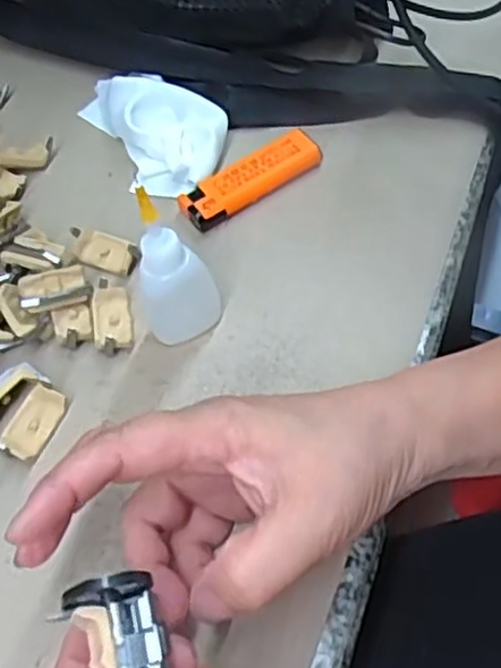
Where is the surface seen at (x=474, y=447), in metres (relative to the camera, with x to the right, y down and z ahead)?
(0.085, 0.042, 0.291)

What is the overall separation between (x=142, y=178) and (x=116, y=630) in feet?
0.81

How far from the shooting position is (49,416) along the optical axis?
1.137ft

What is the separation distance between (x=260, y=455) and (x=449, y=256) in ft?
0.55

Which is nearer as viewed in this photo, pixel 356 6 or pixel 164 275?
pixel 164 275

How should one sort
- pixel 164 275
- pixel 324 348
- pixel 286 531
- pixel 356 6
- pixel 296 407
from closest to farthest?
pixel 286 531 < pixel 296 407 < pixel 164 275 < pixel 324 348 < pixel 356 6

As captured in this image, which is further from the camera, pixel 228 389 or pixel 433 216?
pixel 433 216

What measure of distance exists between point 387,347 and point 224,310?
0.262 ft

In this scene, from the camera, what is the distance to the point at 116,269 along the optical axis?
1.273ft

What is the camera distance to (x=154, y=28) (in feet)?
1.43

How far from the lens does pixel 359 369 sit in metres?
0.35

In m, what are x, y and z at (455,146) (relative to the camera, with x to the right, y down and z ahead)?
(0.113, -0.103, 0.409)

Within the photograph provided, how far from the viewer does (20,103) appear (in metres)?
0.46

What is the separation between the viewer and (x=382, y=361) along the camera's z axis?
35.2 centimetres

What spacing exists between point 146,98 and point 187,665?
288 millimetres

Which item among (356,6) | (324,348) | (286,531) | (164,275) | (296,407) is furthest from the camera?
(356,6)

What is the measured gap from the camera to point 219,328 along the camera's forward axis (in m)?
0.36

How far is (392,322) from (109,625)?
18.8cm

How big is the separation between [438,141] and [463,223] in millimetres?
58

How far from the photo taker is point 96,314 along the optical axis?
0.37 m

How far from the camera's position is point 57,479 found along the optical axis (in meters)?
0.24

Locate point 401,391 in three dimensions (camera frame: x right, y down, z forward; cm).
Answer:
(5.7, 2.1, 28.7)

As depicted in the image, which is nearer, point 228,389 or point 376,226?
point 228,389
